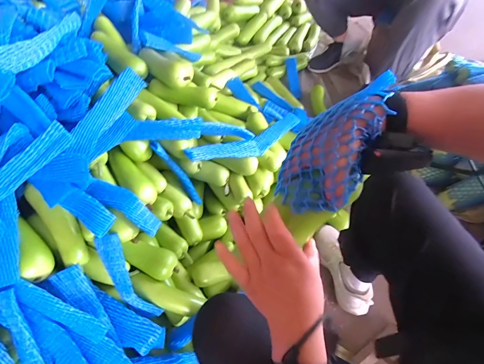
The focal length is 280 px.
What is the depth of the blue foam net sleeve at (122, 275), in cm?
61.1
